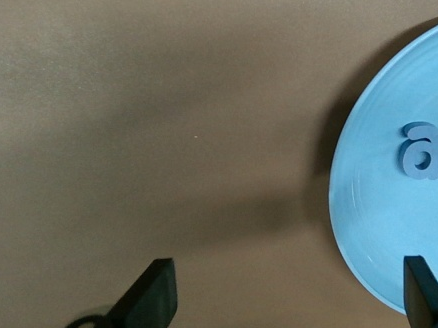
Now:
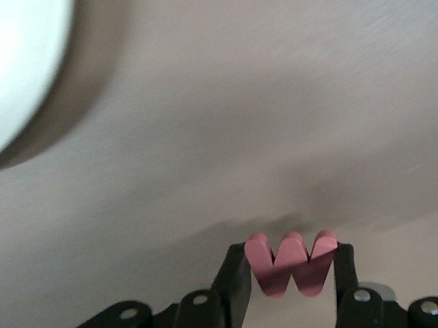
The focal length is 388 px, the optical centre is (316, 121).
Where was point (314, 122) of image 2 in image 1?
[95, 93]
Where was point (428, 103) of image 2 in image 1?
[202, 81]
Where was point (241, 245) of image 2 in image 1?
on the gripper
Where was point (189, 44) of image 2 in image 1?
out of view
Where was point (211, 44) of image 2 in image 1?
out of view
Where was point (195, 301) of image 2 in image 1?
on the gripper
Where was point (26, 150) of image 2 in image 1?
out of view
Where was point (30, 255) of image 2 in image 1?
out of view
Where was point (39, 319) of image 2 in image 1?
out of view
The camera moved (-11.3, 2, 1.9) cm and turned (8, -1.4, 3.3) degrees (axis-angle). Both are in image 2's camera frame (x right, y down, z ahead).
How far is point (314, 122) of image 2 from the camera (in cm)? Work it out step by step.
Same point in image 1: (95, 93)
Lens distortion: small
With the camera's turn undone = (95, 93) rotated by (-8, 1.4, -3.3) degrees = (107, 160)
Shift in x = 107 - 314 = -207 px
Pixels from centre = 107 - 316 = -209 px
Depth = (focal length · move right - pixels from centre · move ahead) / shift = (388 · (-11.3) - (-209) · 1.9) / (-207) = (-4384.4 - (-397.1)) / (-207) = -3987.3 / (-207) = 19.3 cm
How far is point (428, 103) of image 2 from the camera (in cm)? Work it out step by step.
Same point in image 1: (202, 81)
Lens distortion: small
With the camera's turn undone = (202, 81) rotated by (-8, 1.4, -3.3) degrees = (212, 142)
Shift in x = 212 - 428 = -216 px
Pixels from centre = 212 - 316 = -104 px
Depth = (focal length · move right - pixels from centre · move ahead) / shift = (388 · (-11.3) - (-104) · 1.9) / (-216) = (-4384.4 - (-197.6)) / (-216) = -4186.8 / (-216) = 19.4 cm
